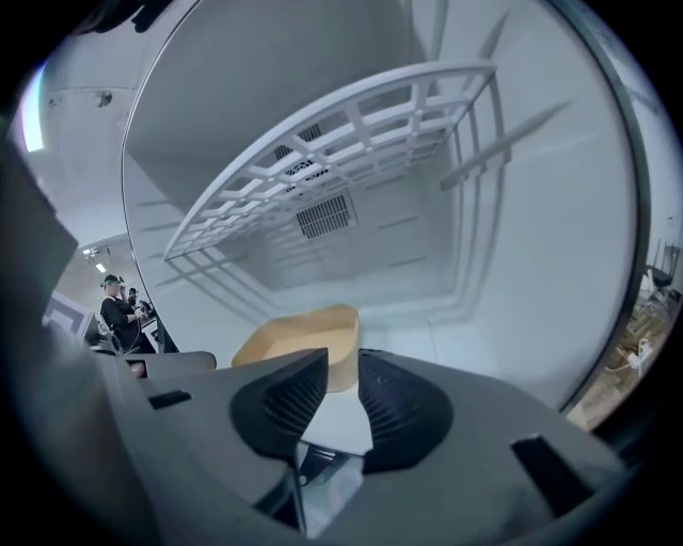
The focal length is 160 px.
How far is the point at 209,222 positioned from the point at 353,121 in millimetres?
159

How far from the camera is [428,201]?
0.189 m

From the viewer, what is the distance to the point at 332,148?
20.0 cm

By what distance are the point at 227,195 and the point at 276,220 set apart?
0.178m

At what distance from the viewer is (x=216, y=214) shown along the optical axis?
12.0cm

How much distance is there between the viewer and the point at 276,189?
132 mm

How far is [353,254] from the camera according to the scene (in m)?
0.250

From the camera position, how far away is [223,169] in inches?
9.96

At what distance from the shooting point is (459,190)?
120 mm

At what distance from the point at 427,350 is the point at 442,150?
210 mm

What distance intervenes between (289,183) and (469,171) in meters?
0.144

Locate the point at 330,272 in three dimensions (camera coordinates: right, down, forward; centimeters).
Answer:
(-2.1, 0.3, 27.4)

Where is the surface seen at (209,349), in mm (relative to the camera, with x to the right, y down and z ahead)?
(-204, 121, 191)

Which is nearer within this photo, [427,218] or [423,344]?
[423,344]

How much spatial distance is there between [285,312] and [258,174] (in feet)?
0.998

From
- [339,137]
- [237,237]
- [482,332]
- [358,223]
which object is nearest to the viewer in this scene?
[339,137]

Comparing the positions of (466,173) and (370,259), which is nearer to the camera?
(466,173)

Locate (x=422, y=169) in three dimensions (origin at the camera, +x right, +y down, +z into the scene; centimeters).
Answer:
(10.2, -13.1, 17.5)

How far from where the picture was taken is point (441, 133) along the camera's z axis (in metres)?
0.098

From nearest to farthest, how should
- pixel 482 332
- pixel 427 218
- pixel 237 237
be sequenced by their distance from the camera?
pixel 482 332, pixel 427 218, pixel 237 237

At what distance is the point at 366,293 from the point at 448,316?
12.9 cm

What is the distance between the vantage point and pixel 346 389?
0.152 meters

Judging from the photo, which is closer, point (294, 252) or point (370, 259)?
point (370, 259)
